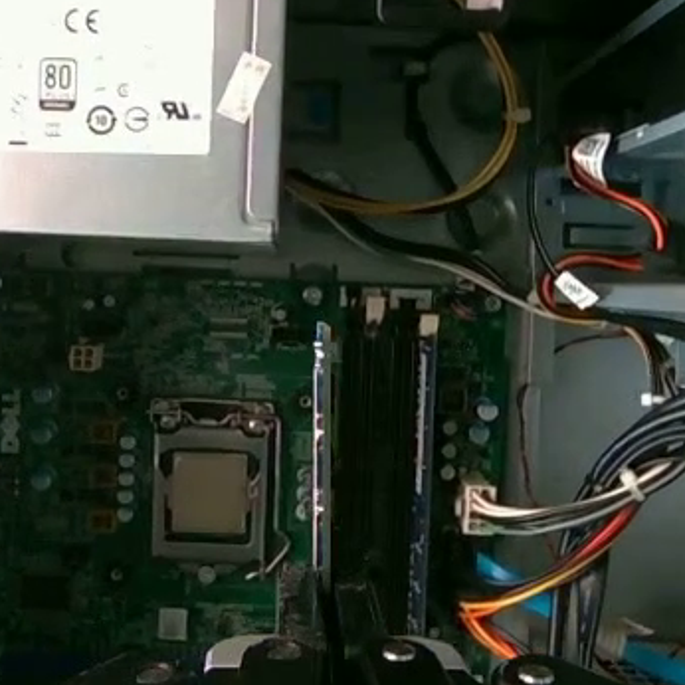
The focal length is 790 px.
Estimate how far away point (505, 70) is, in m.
0.264
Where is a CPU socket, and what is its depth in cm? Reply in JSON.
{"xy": [214, 446], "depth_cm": 31.7}
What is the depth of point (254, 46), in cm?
17.8
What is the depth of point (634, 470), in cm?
26.9
